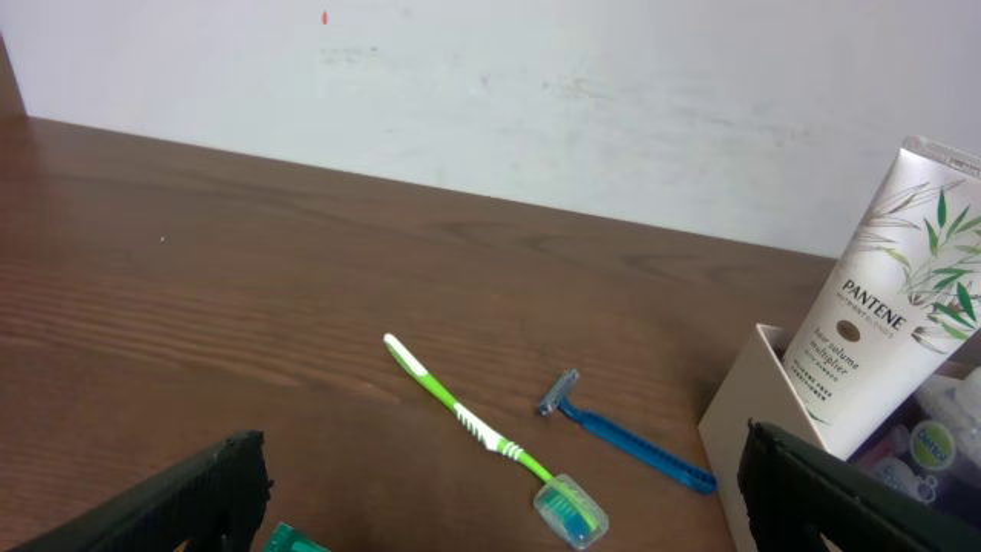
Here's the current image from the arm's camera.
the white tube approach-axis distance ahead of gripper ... 5.0 inches.
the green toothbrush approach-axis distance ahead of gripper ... 4.3 inches.
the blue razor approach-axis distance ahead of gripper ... 6.5 inches.
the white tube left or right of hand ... Right.
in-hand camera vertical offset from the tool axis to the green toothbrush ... Down 6.0 inches.
